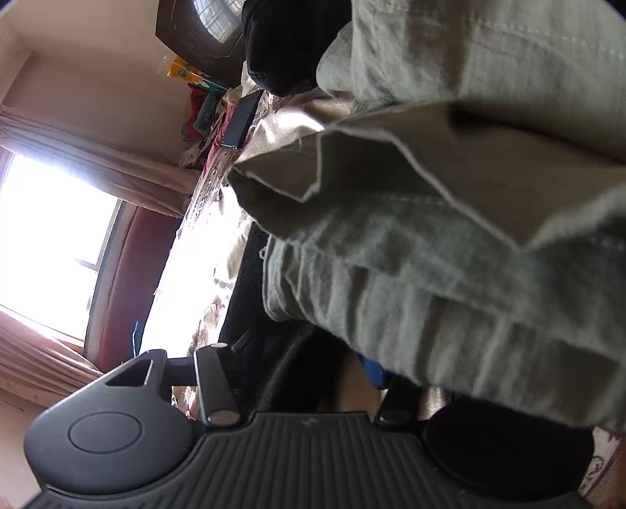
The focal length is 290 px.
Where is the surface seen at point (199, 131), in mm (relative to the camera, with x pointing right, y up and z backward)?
(-630, 769, -1486)

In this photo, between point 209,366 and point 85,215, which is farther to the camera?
point 85,215

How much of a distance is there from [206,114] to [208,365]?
65.21 inches

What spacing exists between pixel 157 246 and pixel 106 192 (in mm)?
558

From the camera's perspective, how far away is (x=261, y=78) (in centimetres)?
27.3

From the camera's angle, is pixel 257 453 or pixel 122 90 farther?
pixel 122 90

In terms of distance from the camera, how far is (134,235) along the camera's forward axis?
1.800 metres

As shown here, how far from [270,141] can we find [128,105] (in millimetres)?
1962

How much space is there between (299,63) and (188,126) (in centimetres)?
173.4

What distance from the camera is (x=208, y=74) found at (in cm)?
113.5

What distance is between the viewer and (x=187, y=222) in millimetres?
836

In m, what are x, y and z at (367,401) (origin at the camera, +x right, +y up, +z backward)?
(0.031, -0.072, -0.137)

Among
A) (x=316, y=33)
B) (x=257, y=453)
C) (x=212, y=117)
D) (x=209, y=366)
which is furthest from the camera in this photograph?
(x=212, y=117)

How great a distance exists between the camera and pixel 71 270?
1.846 m

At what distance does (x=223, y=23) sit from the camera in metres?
0.758

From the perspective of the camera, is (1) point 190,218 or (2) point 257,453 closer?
(2) point 257,453

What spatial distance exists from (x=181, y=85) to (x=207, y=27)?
0.833 m

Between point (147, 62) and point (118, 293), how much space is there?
1613mm

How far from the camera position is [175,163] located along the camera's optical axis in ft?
5.897

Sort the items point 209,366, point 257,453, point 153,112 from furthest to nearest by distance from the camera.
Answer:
1. point 153,112
2. point 209,366
3. point 257,453

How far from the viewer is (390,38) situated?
2.47 inches

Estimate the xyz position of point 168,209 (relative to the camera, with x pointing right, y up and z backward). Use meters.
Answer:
(-0.949, 0.368, -1.795)

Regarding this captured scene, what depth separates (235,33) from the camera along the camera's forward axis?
78.9 cm
